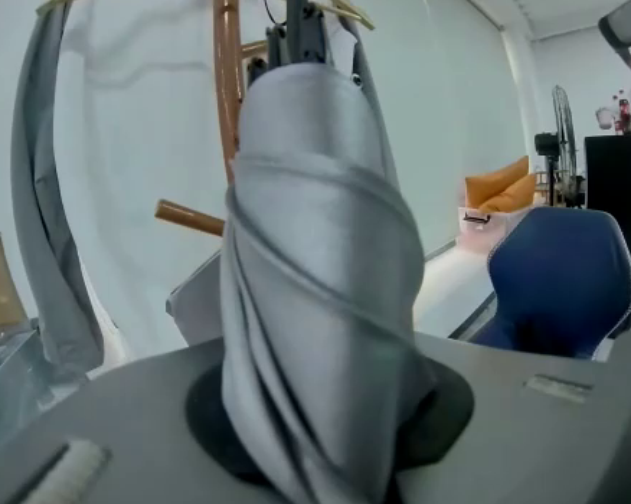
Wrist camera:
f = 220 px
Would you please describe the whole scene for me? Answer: A large bundle of shiny grey fabric fills the middle of this indoor view, with a brown wooden rack standing behind it against a pale wall. On the right are a blue chair, orange cushions on a pale container, and a fan further back. Grey fabric also hangs down on the left.
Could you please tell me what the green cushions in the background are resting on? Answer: The cushions are actually orange, and they're on a pale container.
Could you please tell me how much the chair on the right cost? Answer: I'm sorry, but the photo doesn't show what the chair cost.
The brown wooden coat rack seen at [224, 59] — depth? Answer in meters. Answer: ~0.170 meters.
